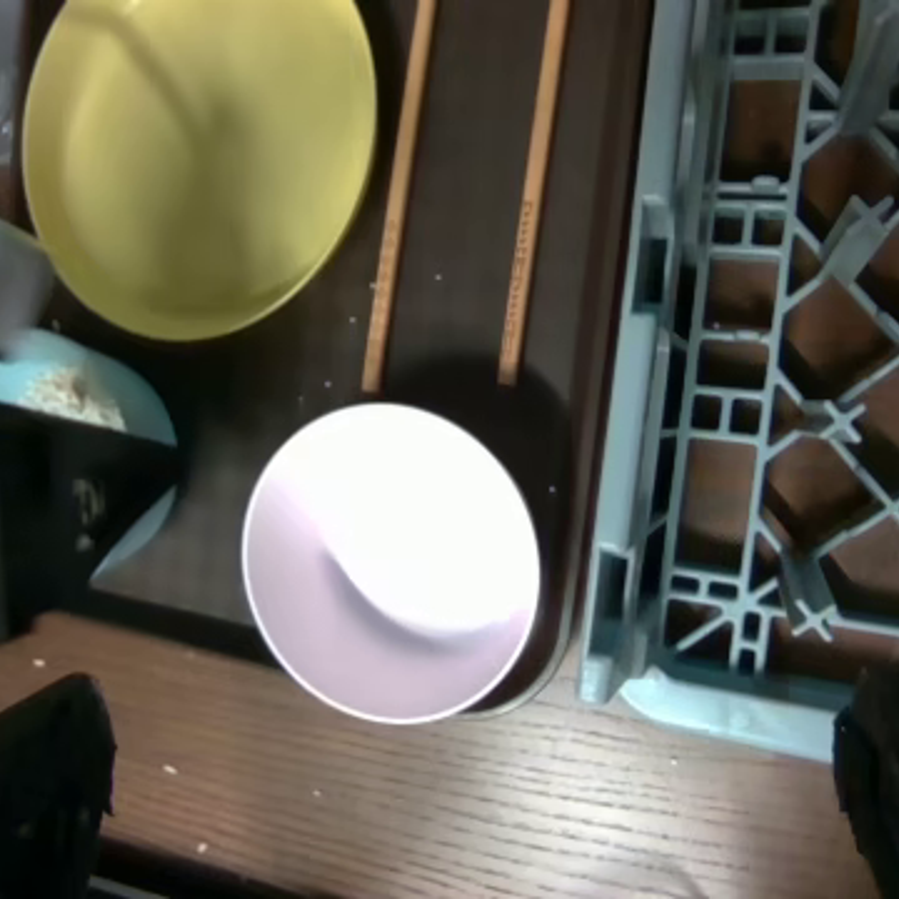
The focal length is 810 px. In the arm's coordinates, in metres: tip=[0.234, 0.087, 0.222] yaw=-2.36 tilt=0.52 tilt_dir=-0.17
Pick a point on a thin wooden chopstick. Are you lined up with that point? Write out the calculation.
Thin wooden chopstick: at (405, 141)
Going straight down, the gripper lands at: (626, 564)
Gap right in the image ≈ -0.102 m
Gap up in the image ≈ 0.159 m
Image right, in the arm's axes = (cos(yaw), sin(yaw)) = (cos(-2.36), sin(-2.36)) = (-0.710, -0.704)
Image up, in the arm's axes = (-sin(yaw), cos(yaw)) = (0.704, -0.710)
Move = gap right × image right + gap up × image up = -0.102 × (-0.710, -0.704) + 0.159 × (0.704, -0.710) = (0.184, -0.041) m
Goal = tip + move = (0.234, 0.087) + (0.184, -0.041) = (0.418, 0.046) m
Distance to move = √(0.184² + (-0.041)²) = 0.189 m
Lined up (within 0.02 m)? 0.189 ≥ 0.02, so no
